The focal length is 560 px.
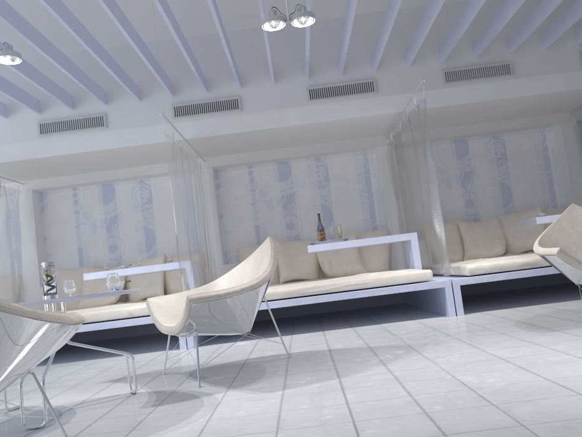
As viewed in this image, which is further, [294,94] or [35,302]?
[294,94]

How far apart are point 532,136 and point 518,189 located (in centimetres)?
68

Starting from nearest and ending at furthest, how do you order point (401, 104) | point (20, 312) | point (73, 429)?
point (20, 312)
point (73, 429)
point (401, 104)

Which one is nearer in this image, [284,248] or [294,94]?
[294,94]

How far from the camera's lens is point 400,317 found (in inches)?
197

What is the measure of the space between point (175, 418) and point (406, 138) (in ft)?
13.2

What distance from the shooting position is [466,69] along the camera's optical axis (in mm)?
5737

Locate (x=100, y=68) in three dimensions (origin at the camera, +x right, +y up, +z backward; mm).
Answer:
(-1987, 1563, -5827)

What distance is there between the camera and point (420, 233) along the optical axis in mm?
5451

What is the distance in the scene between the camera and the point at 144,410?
244cm

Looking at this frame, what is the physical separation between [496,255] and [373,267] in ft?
4.49

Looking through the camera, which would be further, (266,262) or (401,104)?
(401,104)

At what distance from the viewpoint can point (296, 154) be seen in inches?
264

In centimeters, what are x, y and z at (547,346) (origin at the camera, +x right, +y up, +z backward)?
(127, -64, -276)

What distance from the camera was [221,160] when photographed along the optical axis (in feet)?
22.1

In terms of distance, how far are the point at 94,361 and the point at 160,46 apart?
324cm

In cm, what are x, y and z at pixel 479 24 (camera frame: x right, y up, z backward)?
(194, 200, -578)

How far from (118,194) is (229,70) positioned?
225 cm

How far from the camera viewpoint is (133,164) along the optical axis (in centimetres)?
659

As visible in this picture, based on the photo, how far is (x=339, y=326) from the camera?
15.9 ft

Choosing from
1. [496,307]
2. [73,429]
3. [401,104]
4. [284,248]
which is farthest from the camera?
[284,248]

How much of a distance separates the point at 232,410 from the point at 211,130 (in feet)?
12.9

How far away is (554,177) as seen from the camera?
6825mm
